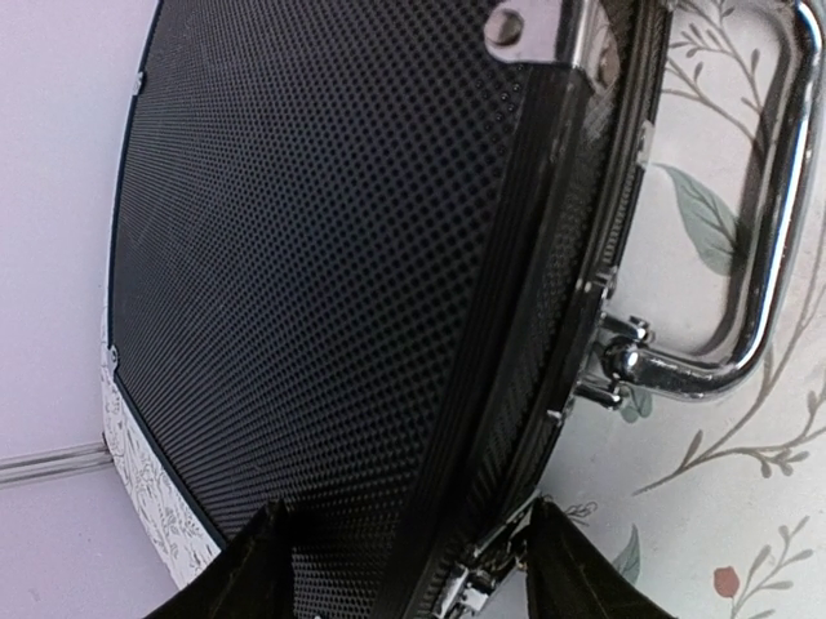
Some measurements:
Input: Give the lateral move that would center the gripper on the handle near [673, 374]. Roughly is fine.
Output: Estimate: 5 centimetres right.
